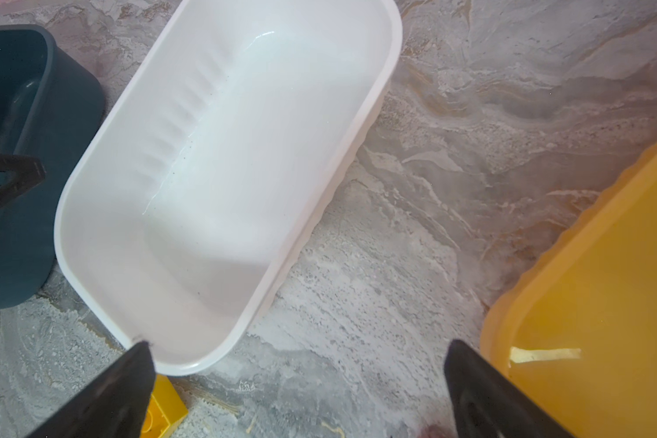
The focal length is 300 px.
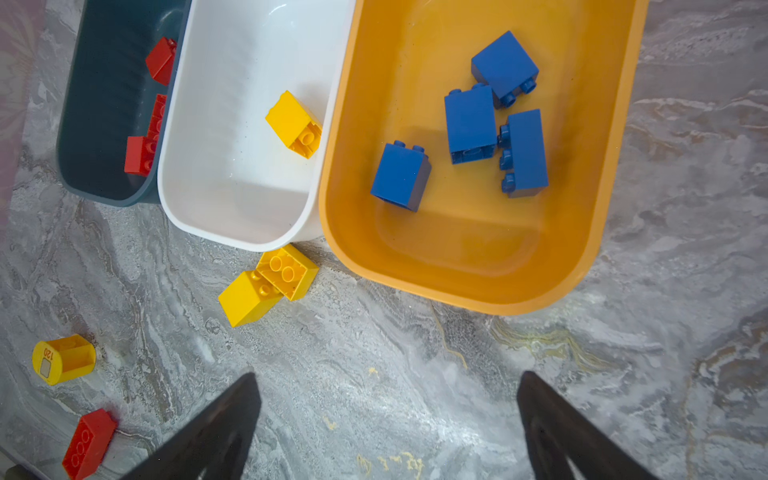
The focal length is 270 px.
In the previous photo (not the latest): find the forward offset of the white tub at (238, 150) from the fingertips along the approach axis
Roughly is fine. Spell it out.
One hundred seventy-two millimetres.
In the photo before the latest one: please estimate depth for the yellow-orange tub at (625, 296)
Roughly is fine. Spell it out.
One hundred fifty-seven millimetres.
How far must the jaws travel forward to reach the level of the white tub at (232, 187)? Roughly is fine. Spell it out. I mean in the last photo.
Two hundred eighteen millimetres.
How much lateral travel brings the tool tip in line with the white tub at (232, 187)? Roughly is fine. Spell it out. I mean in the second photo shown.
One hundred sixty-one millimetres to the left.
